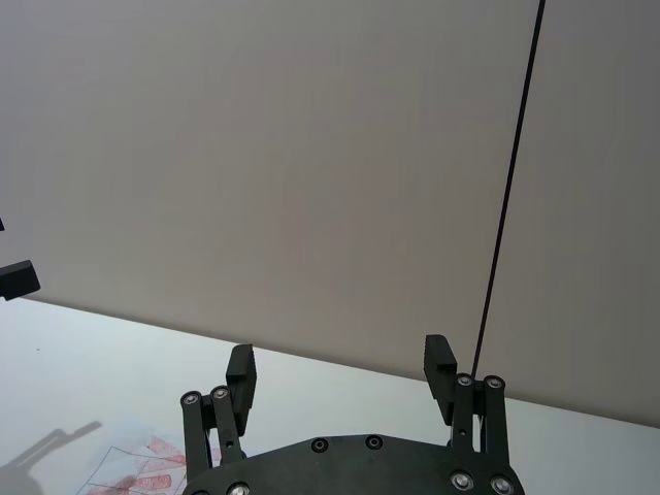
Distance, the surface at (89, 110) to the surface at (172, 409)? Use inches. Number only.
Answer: 14.7
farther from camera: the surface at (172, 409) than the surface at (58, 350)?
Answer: No.
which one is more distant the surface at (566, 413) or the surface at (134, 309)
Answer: surface at (134, 309)
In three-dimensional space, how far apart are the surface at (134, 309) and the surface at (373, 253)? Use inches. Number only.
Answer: 13.9
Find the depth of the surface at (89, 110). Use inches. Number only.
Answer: 19.6
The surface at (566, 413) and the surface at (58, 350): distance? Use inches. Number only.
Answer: 23.3
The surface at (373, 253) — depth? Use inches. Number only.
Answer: 18.0
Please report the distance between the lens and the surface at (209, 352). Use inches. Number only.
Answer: 19.5
